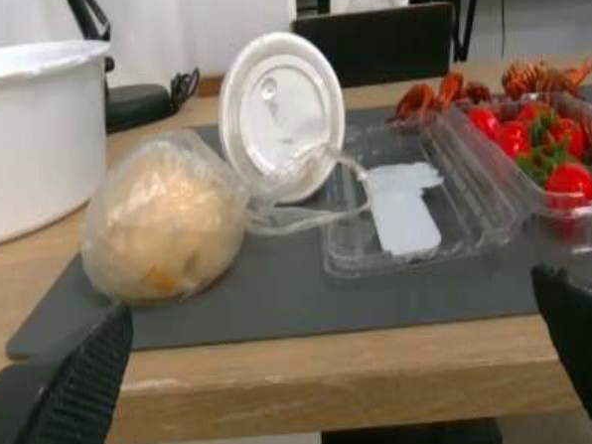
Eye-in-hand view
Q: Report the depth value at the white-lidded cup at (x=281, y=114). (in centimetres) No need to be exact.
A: It's 34 centimetres away.
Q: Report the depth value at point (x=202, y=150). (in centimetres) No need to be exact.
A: It's 28 centimetres away.
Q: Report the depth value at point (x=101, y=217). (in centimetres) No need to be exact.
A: It's 26 centimetres away.
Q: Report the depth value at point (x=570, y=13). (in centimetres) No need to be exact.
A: It's 271 centimetres away.
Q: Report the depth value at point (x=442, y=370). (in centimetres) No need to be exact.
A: It's 20 centimetres away.
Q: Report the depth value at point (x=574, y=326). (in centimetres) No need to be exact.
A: It's 10 centimetres away.
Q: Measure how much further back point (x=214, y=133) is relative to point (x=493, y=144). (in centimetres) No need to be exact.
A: My estimate is 25 centimetres.
